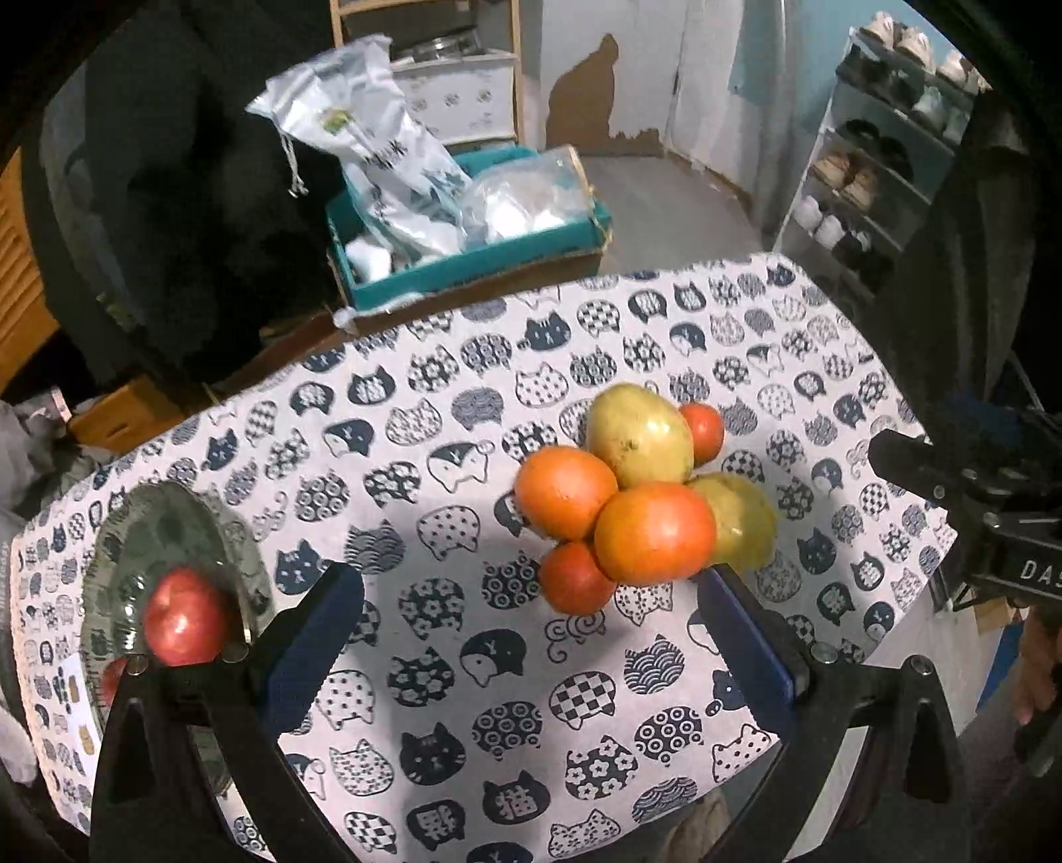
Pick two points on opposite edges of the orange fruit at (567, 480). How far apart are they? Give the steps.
Physical size ≈ 5.3 cm
Opposite edges: (537, 528), (586, 452)
Apparent size = √((586 − 537)² + (528 − 452)²) = 90 px
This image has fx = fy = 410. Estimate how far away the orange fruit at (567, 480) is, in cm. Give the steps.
Distance from the camera = focal length × physical size ÷ apparent size = 410 × 5.3 ÷ 90 = 24.1 cm
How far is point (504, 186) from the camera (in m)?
0.443
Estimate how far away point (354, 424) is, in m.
0.287
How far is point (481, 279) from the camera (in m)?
0.459
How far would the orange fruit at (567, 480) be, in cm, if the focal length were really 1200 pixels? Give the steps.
Distance from the camera = focal length × physical size ÷ apparent size = 1200 × 5.3 ÷ 90 = 70.7 cm
